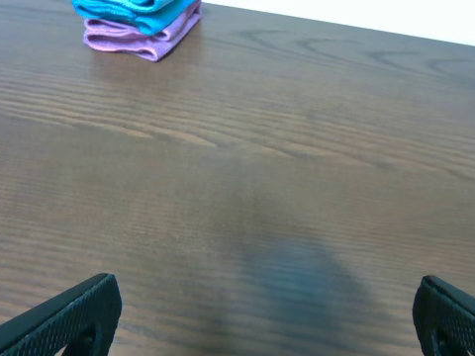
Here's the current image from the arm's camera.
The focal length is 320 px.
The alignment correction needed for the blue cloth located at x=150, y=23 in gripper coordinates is 13 cm to the left and 7 cm up.
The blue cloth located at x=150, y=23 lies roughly 38 cm from the fingertips.
